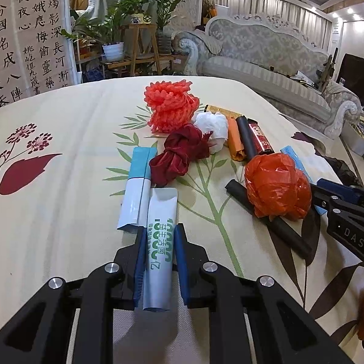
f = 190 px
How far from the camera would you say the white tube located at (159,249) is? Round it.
Maybe 4in.
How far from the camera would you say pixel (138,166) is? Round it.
Maybe 6in.
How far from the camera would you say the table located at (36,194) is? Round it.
Maybe 5in.
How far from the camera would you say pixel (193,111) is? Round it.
Maybe 8in.
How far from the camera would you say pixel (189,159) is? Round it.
Maybe 6in.
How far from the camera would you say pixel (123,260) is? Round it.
Maybe 3in.
